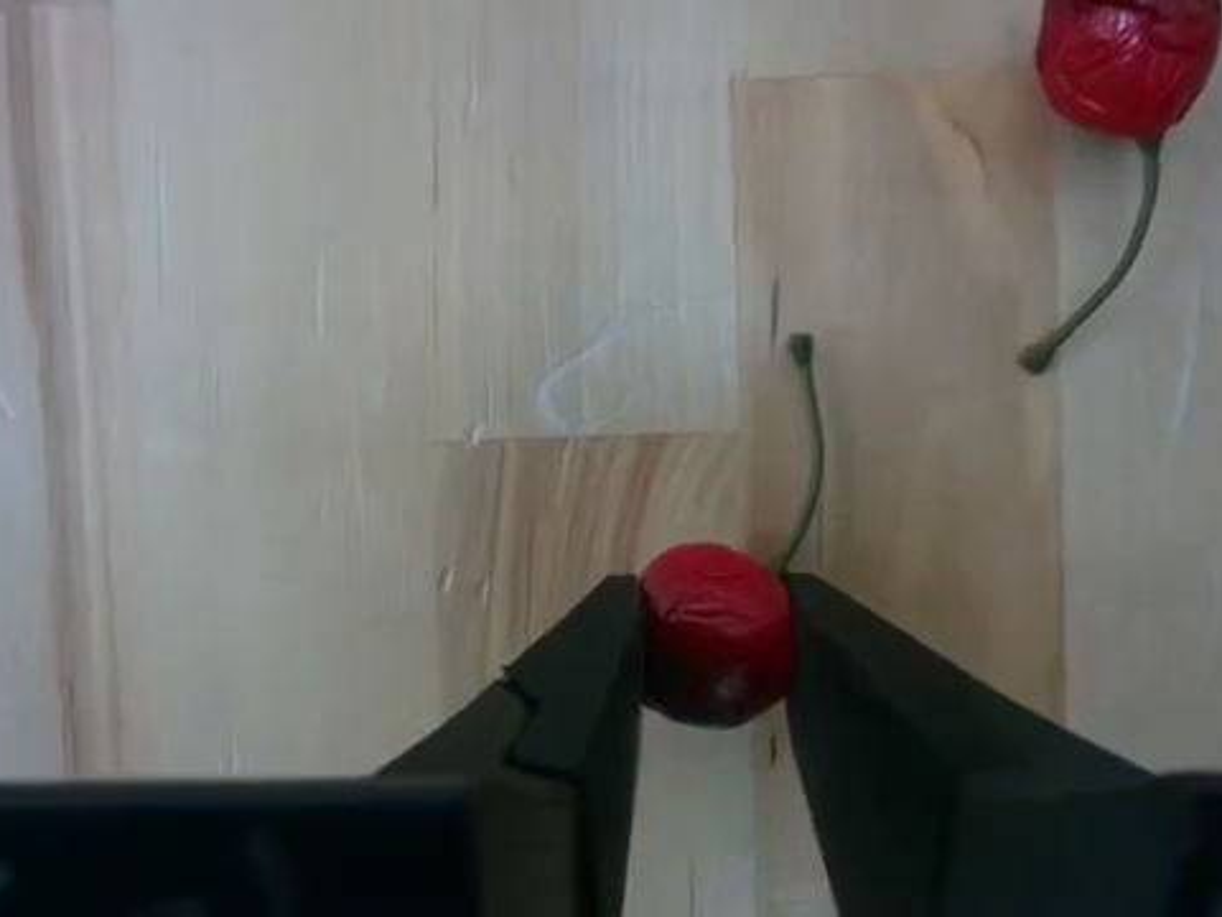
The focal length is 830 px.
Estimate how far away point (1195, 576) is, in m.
0.11
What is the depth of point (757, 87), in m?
0.11
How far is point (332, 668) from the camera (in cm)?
11.8
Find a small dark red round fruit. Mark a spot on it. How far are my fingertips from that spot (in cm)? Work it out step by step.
Where the fingertips would meet: pixel (709, 611), depth ≈ 11.0 cm
Small dark red round fruit: pixel (719, 673), depth ≈ 9.7 cm
Ahead = object depth − fingertip depth = 9.7 − 11.0 = -1.3 cm
Right of the fingertips ≈ 0.0 cm
Down from the fingertips ≈ 0.5 cm
Distance = √(ahead² + right² + down²) = √((-1.3)² + 0.0² + 0.5²) = 1.4 cm
